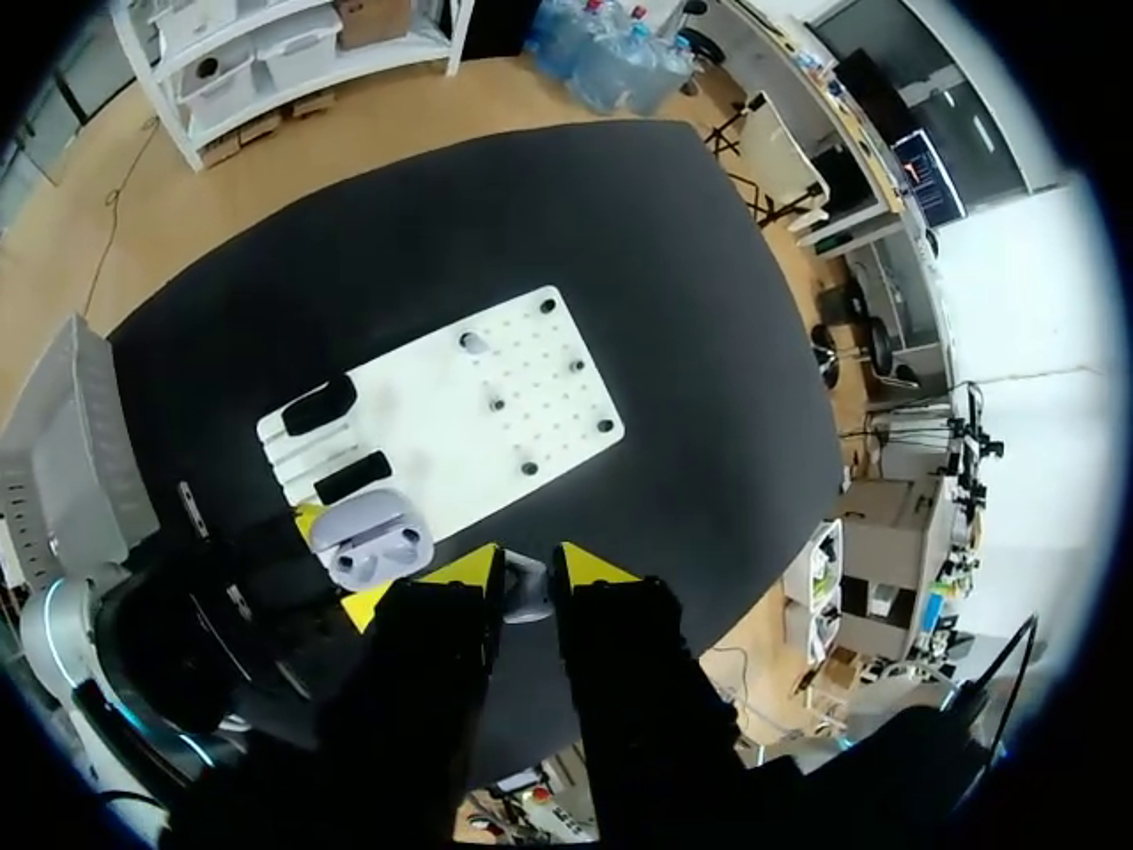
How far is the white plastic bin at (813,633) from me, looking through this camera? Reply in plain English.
The depth of the white plastic bin at (813,633) is 114.5 centimetres.
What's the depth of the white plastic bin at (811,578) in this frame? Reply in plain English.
The depth of the white plastic bin at (811,578) is 116.1 centimetres.
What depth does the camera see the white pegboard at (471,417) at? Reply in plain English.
The white pegboard at (471,417) has a depth from the camera of 30.6 centimetres.
